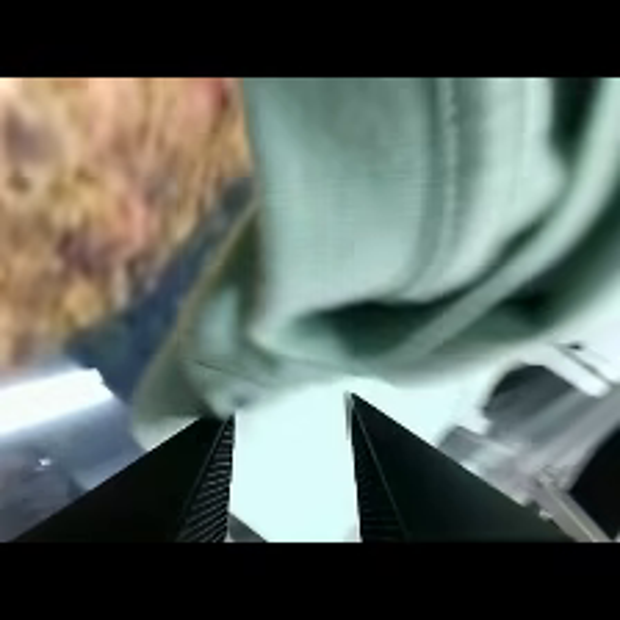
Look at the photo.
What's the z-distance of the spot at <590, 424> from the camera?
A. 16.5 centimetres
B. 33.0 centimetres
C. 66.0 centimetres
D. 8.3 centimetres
C
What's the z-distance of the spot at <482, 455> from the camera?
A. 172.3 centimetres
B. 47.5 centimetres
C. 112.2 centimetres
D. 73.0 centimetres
B
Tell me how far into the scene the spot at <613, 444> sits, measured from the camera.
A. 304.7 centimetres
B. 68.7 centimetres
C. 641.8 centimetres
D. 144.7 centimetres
B
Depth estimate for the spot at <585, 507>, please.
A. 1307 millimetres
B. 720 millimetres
B
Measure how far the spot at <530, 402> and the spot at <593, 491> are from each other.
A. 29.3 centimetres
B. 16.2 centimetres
A
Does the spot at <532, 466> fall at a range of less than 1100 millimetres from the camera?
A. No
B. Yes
B
